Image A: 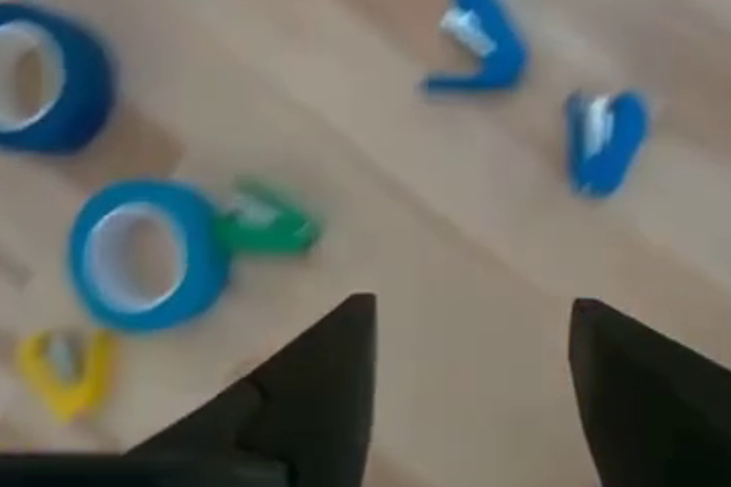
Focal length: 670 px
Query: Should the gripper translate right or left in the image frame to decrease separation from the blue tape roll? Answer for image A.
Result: left
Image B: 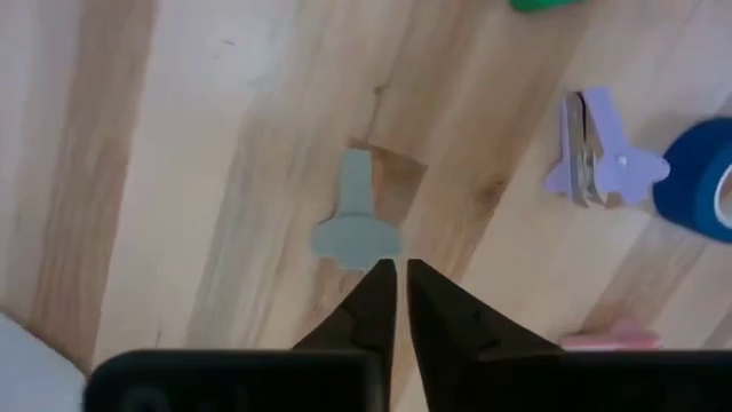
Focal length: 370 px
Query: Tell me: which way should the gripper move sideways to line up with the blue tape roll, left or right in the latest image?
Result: right
